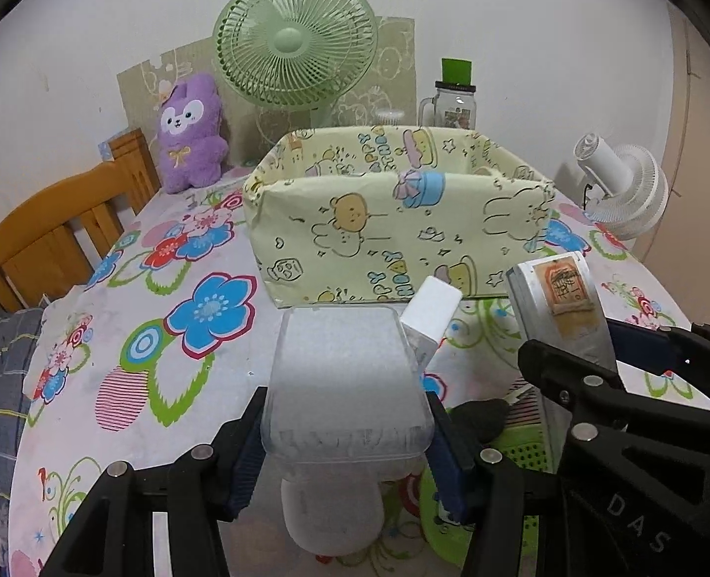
What's the distance to the surface at (447, 105) from the camera position? Use a full sentence. The surface at (447, 105) lies at roughly 0.438 metres from the camera.
Checking: how far is the surface at (428, 83) from my camera right now? Use a full sentence. The surface at (428, 83) is at a depth of 0.517 metres.
Depth ordering question: the surface at (524, 464) in front of the surface at (371, 450) relative to the camera? no
Which is the more distant of the surface at (393, 485) and the surface at (490, 450)? Use a full sentence. Measured from the camera, the farther of the surface at (393, 485) and the surface at (490, 450) is the surface at (393, 485).
How far does the camera sit from the surface at (359, 354)? Use a full sentence. In camera coordinates, the surface at (359, 354) has a depth of 0.113 metres.
What distance separates the surface at (359, 354) from the surface at (393, 485)? Use a full sentence. The distance from the surface at (359, 354) to the surface at (393, 485) is 0.076 metres.
Measure the straight-line distance from the surface at (371, 450) to the surface at (524, 464). Use a full sentence. The estimated distance from the surface at (524, 464) to the surface at (371, 450) is 0.099 metres.
